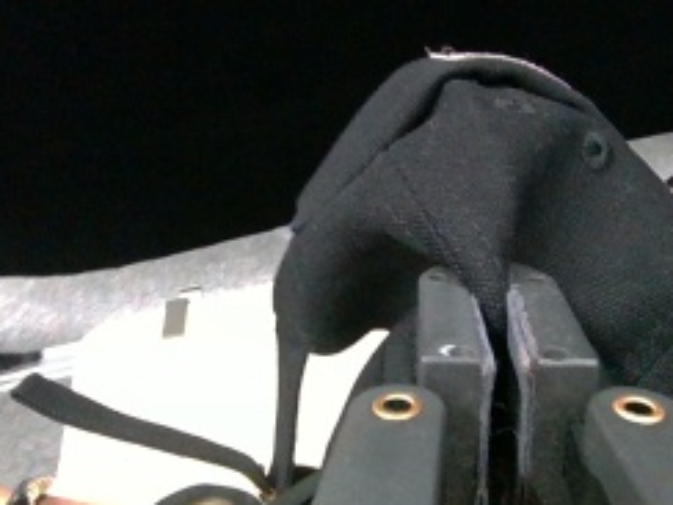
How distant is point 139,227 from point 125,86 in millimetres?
334

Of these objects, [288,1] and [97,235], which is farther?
[97,235]

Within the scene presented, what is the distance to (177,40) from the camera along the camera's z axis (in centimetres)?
102.6

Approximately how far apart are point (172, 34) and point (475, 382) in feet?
3.440

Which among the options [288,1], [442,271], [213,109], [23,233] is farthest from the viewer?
[23,233]

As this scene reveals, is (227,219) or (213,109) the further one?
(227,219)

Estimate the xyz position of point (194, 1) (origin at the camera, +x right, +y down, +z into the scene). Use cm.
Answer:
(-21.7, -39.2, 98.2)

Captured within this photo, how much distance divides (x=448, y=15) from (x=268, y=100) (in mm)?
355

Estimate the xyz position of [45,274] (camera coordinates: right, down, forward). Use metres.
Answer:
(-0.617, 0.049, 1.385)

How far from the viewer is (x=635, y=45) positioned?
1111mm

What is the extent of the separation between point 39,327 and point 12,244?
25.8 cm

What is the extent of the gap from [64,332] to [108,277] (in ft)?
0.558

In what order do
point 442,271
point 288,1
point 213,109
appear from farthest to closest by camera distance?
point 213,109 → point 288,1 → point 442,271

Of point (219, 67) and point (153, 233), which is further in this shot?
point (153, 233)

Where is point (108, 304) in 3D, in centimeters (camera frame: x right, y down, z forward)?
(-53.0, 12.5, 150.4)

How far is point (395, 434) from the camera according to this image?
0.064 m

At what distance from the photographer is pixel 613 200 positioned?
0.384 ft

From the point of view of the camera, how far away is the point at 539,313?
0.279 ft

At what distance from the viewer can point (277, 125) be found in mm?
1164

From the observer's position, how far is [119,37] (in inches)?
40.03

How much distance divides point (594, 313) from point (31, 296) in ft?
5.465

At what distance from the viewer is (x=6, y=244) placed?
4.351 feet

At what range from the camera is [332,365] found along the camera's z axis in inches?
19.84
